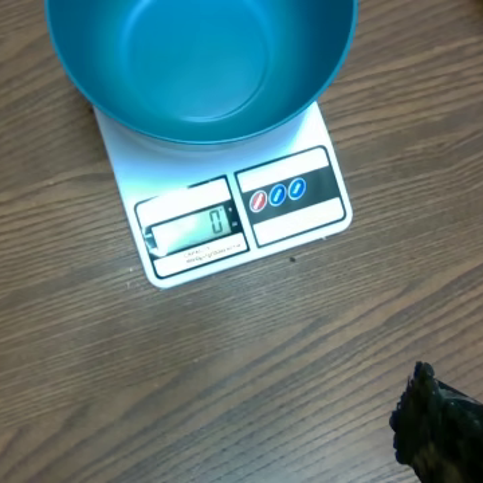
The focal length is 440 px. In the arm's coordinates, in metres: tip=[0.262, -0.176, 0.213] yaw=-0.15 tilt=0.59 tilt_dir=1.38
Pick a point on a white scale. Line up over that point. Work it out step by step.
White scale: pixel (234, 201)
Spot straight below the gripper: (190, 330)
Error right in the picture ≈ 0.030 m
Error up in the picture ≈ 0.089 m
Picture right, in the arm's axes = (cos(yaw), sin(yaw)) = (cos(-0.15), sin(-0.15)) = (0.989, -0.149)
Picture up, in the arm's axes = (-sin(yaw), cos(yaw)) = (0.149, 0.989)
Move = error right × picture right + error up × picture up = 0.030 × (0.989, -0.149) + 0.089 × (0.149, 0.989) = (0.043, 0.084) m
New position = tip + move = (0.262, -0.176) + (0.043, 0.084) = (0.305, -0.092) m
Length of the move = √(0.043² + 0.084²) = 0.094 m
Already lined up (within 0.02 m)? 0.094 ≥ 0.02, so no
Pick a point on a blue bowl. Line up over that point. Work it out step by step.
Blue bowl: pixel (201, 69)
Spot straight below the gripper: (190, 330)
Error right in the picture ≈ 0.006 m
Error up in the picture ≈ 0.177 m
Picture right, in the arm's axes = (cos(yaw), sin(yaw)) = (cos(-0.15), sin(-0.15)) = (0.989, -0.149)
Picture up, in the arm's axes = (-sin(yaw), cos(yaw)) = (0.149, 0.989)
Move = error right × picture right + error up × picture up = 0.006 × (0.989, -0.149) + 0.177 × (0.149, 0.989) = (0.032, 0.174) m
New position = tip + move = (0.262, -0.176) + (0.032, 0.174) = (0.294, -0.002) m
Length of the move = √(0.032² + 0.174²) = 0.177 m
Already lined up (within 0.02 m)? 0.177 ≥ 0.02, so no
